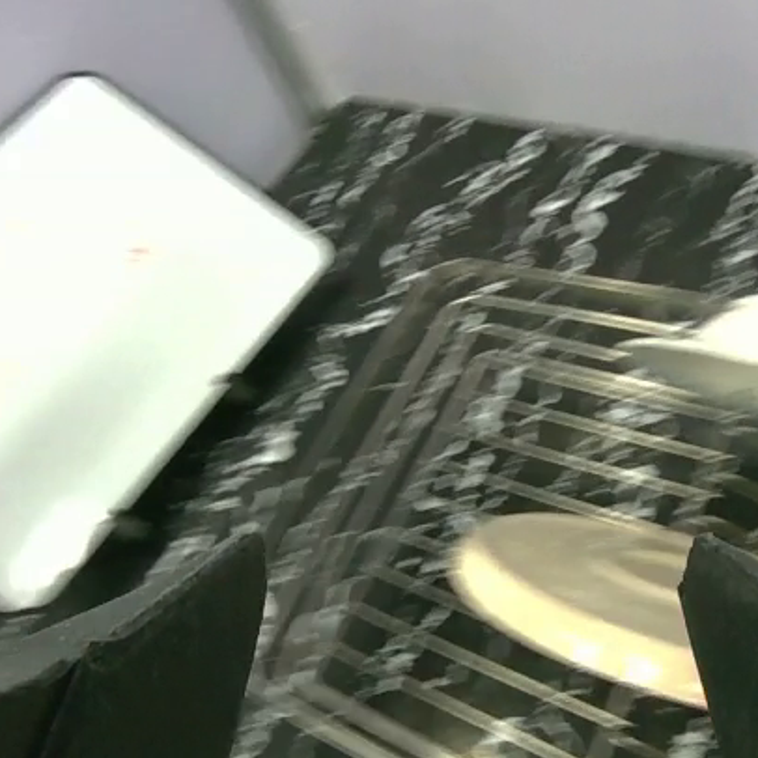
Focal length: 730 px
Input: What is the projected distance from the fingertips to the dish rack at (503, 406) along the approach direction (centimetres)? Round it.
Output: 32 cm
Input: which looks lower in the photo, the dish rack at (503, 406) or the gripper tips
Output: The gripper tips
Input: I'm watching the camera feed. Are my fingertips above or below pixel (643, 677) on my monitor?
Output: Above
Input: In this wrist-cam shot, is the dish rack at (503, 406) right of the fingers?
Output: Yes
